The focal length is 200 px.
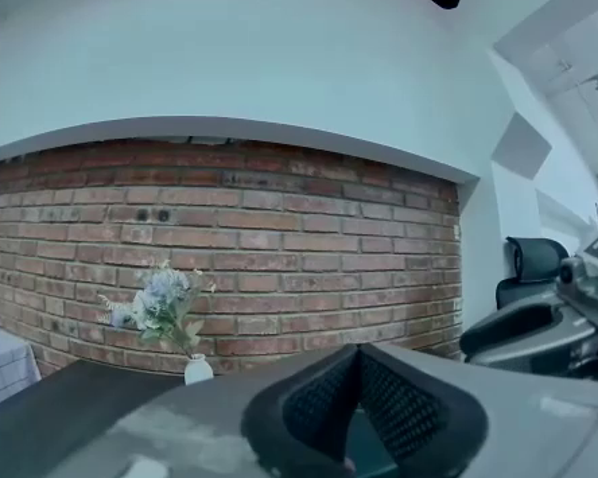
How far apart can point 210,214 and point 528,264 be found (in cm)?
95.1

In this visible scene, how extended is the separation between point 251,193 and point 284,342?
0.432 m

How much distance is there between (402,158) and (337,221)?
294mm

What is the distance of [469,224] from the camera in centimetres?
62.0

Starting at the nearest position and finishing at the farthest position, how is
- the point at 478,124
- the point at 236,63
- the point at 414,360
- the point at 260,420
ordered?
the point at 260,420
the point at 414,360
the point at 236,63
the point at 478,124

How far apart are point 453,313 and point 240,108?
989mm

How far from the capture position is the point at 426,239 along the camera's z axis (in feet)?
2.108

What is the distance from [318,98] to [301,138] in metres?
0.122

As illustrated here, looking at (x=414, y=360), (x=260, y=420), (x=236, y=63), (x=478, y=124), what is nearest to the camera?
(x=260, y=420)

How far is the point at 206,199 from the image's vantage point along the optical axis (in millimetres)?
570

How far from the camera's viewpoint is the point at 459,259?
0.653 metres

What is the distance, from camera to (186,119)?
0.466 m

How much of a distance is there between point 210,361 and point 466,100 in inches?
52.79

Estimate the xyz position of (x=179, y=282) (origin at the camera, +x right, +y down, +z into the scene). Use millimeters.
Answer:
(-225, 78, 369)

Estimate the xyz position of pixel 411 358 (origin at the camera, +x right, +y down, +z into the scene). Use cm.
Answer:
(5.3, 6.1, 8.2)

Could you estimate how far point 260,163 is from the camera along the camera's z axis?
1.967ft

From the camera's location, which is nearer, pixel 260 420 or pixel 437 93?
pixel 260 420

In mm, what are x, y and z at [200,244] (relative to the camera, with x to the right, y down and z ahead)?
(-271, 14, 556)

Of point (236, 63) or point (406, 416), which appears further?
point (236, 63)

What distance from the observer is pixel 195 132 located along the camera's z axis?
20.55 inches

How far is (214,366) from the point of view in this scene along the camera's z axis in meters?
0.518

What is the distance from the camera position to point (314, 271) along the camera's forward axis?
58.3 centimetres
